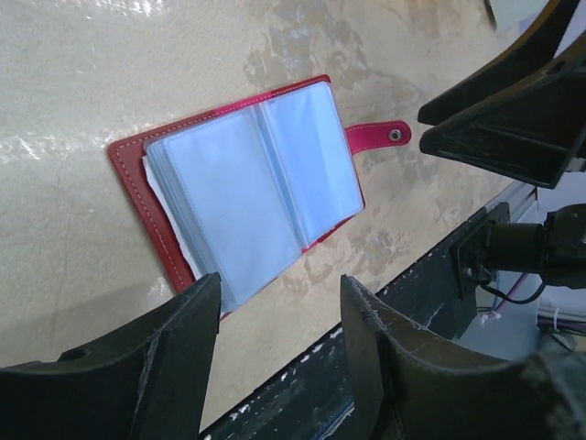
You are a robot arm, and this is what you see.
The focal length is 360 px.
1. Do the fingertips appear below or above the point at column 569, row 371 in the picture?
above
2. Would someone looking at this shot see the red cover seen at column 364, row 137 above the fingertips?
yes
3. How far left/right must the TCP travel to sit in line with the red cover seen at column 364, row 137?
5.8 centimetres to the right
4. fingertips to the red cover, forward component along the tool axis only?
14.4 centimetres
